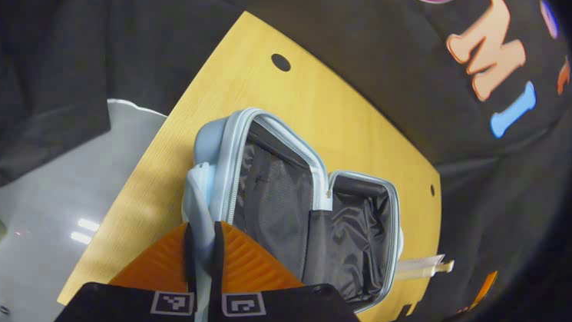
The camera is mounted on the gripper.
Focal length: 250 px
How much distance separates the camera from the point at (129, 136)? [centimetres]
86 cm
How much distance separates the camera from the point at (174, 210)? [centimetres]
27 cm
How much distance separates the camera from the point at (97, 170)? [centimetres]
73 cm
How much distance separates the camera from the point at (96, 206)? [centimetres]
70 cm
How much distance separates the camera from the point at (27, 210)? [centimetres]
49 cm
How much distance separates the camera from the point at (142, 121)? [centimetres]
92 cm
